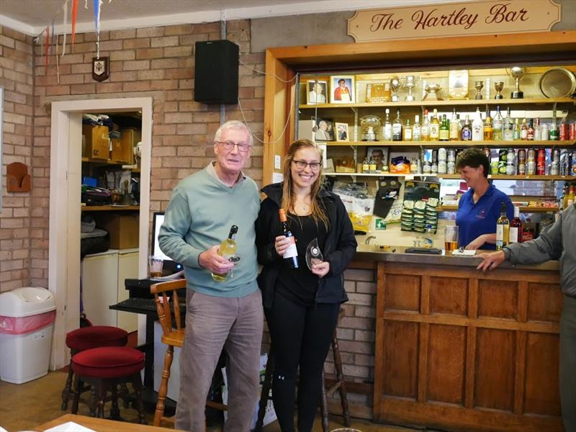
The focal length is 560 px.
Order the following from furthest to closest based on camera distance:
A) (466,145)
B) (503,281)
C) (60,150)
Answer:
(466,145), (60,150), (503,281)

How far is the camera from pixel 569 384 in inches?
112

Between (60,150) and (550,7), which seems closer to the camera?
(550,7)

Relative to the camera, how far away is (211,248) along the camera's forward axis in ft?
7.77

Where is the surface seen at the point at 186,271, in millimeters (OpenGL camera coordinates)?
(-455, -248, -2520)

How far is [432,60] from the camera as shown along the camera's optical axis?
12.3ft

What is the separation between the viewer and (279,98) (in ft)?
13.0

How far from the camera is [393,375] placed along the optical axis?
3393mm

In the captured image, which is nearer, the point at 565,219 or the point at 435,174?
the point at 565,219

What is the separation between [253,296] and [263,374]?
38.4 inches

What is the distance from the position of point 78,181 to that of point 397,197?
3.12 metres

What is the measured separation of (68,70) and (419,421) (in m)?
3.63

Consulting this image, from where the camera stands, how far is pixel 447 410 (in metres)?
3.27

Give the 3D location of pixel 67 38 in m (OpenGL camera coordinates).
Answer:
(-1.76, 1.42, -4.48)

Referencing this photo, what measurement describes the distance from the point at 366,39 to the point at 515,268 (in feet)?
5.66

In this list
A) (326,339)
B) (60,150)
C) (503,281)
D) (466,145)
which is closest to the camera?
(326,339)

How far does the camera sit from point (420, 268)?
331cm

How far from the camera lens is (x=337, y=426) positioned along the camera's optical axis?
3.42 m

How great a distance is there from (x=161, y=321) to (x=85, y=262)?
247cm

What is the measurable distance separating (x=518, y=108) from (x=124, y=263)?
418cm

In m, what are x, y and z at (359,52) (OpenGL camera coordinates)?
(0.47, 1.08, -3.69)

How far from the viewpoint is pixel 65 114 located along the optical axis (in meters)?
4.49

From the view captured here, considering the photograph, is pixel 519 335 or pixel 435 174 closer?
pixel 519 335
